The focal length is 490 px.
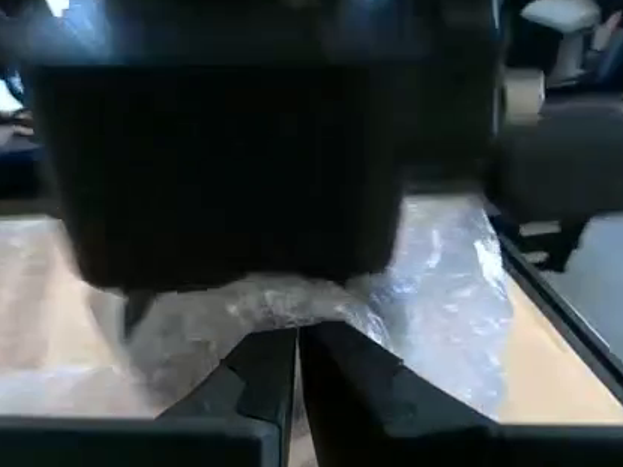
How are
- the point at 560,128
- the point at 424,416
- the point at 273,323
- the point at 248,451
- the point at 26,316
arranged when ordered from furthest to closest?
the point at 26,316
the point at 560,128
the point at 273,323
the point at 424,416
the point at 248,451

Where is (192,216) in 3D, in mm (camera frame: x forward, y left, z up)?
(79, 20, 3)

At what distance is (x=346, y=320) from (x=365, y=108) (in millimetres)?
40

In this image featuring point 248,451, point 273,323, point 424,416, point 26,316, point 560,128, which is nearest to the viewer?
point 248,451

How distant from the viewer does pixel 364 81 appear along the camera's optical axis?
7.2 centimetres

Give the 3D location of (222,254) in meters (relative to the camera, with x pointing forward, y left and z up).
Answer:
(0.083, 0.016, -0.004)

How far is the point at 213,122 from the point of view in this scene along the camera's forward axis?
71mm

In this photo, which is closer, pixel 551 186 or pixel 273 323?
pixel 273 323

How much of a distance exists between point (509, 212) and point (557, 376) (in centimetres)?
18.4

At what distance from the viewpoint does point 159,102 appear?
0.069 metres

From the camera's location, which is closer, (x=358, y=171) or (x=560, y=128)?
(x=358, y=171)

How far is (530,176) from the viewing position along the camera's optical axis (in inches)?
5.01

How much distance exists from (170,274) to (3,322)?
0.830ft

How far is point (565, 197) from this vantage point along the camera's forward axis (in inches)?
5.01

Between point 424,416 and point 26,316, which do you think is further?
point 26,316

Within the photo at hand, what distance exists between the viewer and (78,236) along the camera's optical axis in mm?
79

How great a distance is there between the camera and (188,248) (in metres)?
0.082

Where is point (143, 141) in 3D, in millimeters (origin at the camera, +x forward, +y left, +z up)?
(71, 25, 14)

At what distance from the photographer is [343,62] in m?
0.071

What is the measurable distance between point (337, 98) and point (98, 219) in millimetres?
43

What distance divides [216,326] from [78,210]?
0.035 m

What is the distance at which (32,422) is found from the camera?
33 millimetres
